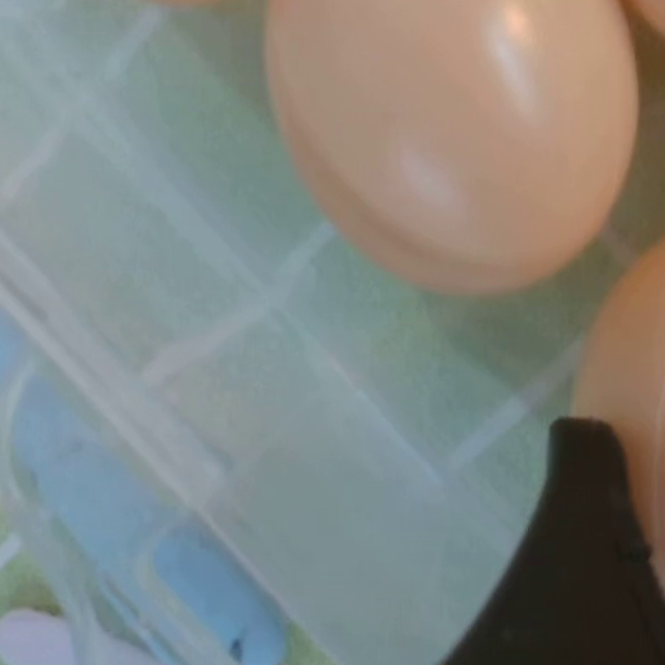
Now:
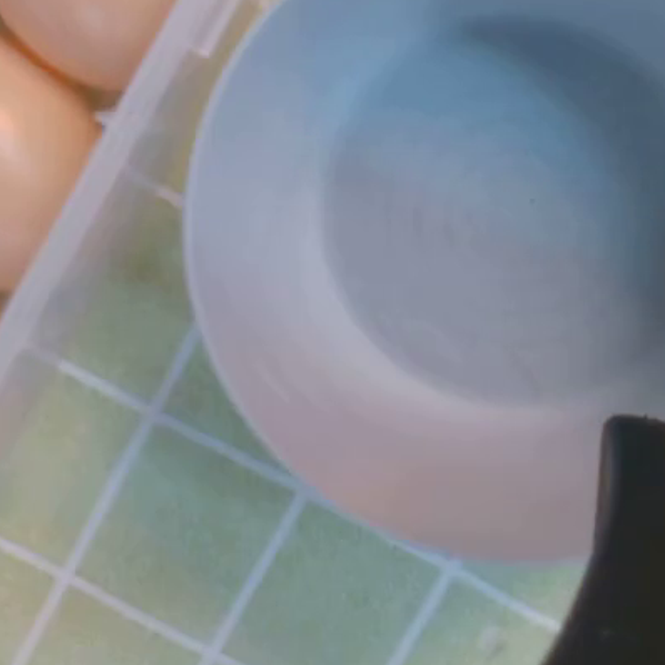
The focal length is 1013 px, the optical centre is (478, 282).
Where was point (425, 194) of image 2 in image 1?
out of view
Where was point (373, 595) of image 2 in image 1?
out of view
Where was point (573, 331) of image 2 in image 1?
out of view
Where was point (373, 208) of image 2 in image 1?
out of view
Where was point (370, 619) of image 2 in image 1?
out of view
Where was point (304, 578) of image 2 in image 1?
out of view
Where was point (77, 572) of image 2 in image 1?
out of view
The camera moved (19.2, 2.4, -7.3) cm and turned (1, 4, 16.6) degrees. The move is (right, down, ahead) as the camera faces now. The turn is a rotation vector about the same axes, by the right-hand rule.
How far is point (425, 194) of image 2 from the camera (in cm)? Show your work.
In image 1: out of view, so can't triangulate
Depth ≈ 22.8 cm
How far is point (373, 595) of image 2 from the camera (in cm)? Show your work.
In image 1: out of view, so can't triangulate
Depth ≈ 24.8 cm
